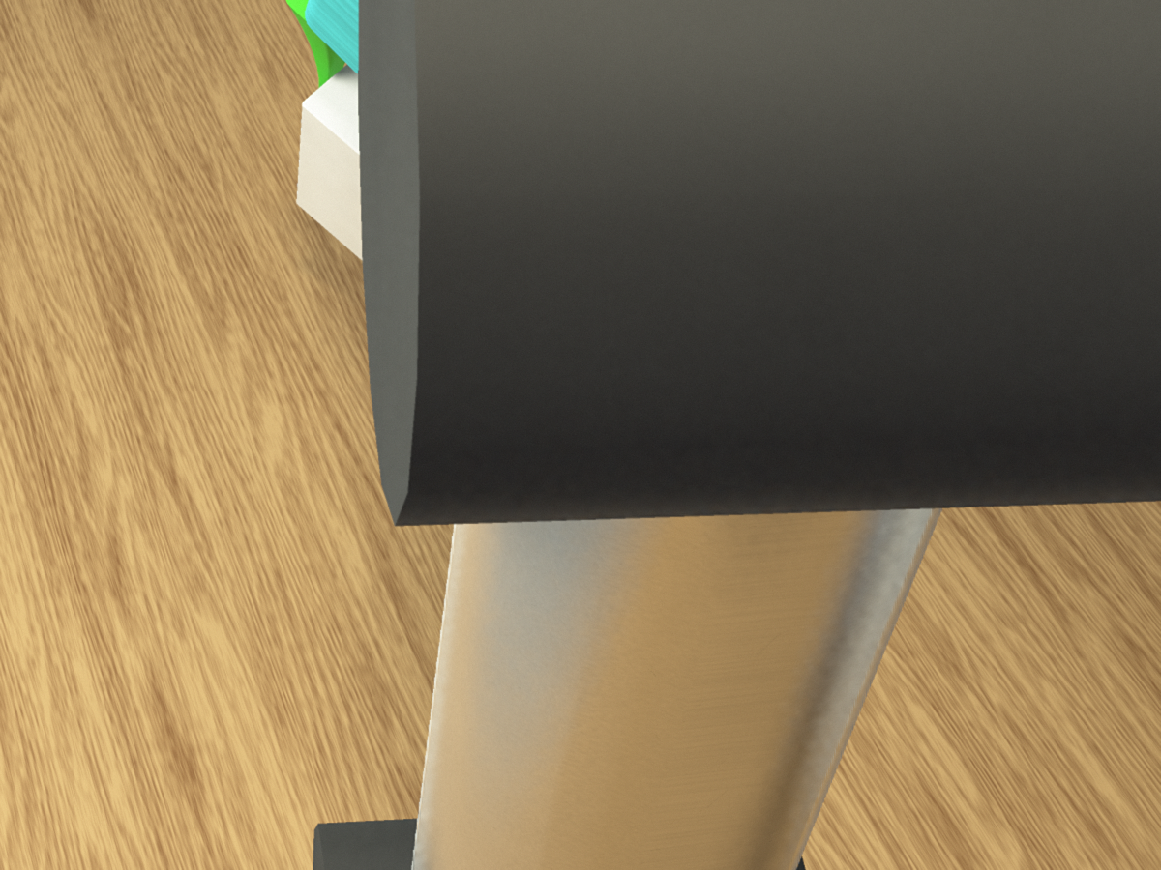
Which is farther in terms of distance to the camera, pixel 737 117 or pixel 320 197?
pixel 320 197

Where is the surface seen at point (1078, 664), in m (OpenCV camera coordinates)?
(0.194, 0.089, 0.975)

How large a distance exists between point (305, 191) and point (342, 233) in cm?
2.4

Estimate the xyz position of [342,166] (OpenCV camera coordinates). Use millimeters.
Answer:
(-97, -110, 1024)

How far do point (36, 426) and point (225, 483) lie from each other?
0.088 m

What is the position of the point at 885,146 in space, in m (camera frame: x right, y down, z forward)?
(0.037, -0.035, 0.307)

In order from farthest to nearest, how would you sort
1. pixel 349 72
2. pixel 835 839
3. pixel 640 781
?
pixel 349 72
pixel 835 839
pixel 640 781

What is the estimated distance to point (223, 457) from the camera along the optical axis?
1037mm

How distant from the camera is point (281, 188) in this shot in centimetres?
120.1

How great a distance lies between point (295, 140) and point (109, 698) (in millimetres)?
399

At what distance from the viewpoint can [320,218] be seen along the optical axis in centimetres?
107.7

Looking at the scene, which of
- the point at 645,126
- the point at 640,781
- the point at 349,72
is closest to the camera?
the point at 645,126

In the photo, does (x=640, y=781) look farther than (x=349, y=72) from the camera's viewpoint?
No

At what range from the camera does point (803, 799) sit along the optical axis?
0.460 m

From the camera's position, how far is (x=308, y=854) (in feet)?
2.850

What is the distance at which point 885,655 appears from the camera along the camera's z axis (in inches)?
38.22

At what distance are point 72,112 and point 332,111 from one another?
28.0 centimetres

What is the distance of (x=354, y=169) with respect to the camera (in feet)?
3.336

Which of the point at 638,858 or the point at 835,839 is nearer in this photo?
the point at 638,858

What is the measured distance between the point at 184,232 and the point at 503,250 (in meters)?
0.884

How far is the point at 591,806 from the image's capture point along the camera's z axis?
443 mm

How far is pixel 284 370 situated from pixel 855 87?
0.798m

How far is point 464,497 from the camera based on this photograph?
332mm
